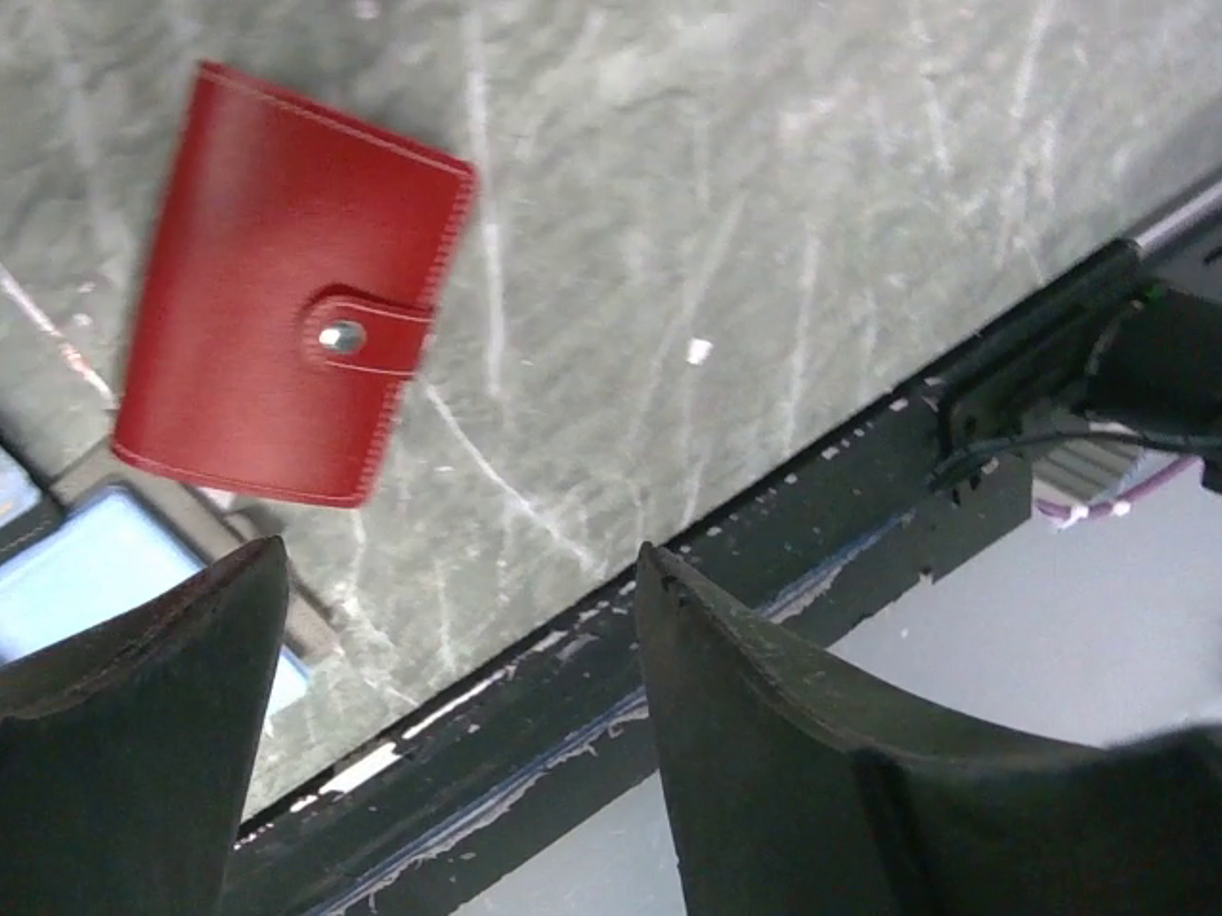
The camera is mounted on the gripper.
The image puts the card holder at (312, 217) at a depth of 208 mm.
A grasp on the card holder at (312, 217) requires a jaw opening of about 73 mm.
